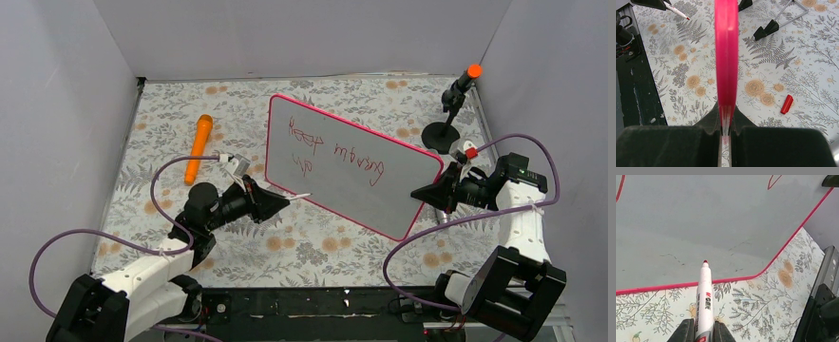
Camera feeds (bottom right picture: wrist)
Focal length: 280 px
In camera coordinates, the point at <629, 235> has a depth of 236 millimeters.
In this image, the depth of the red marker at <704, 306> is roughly 148 millimeters.
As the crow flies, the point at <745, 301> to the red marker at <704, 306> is 271 millimeters.
